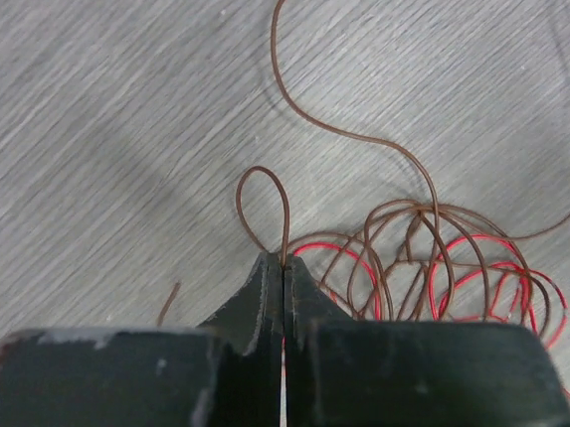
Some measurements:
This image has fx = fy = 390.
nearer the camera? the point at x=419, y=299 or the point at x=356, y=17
point at x=356, y=17
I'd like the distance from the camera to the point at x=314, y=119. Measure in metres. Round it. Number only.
0.16
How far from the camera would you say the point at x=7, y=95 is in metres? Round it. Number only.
0.15
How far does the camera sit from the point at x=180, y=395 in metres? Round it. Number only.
0.03
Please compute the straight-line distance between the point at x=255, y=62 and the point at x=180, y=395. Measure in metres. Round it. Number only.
0.14
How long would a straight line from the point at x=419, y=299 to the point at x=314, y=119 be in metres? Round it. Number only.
0.10
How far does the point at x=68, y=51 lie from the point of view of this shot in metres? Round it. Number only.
0.15
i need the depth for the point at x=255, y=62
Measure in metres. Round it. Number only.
0.15
